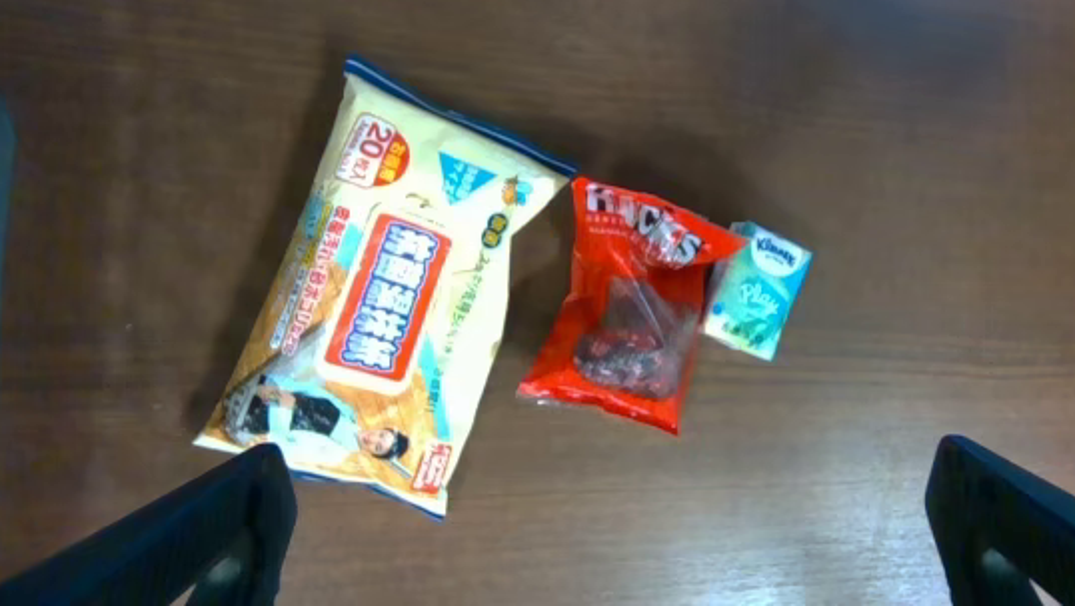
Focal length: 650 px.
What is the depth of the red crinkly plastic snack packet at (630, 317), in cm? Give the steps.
Actual size ≈ 12.4 cm
Endpoints: (606, 411), (662, 200)
Size in pixels = √((662 − 606)² + (411 − 200)²) = 218 px
Depth = focal length × actual size ÷ size in pixels = 650 × 12.4 ÷ 218 = 37.0 cm
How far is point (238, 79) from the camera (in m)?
0.361
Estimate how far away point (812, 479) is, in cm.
44.2
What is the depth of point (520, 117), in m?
0.399
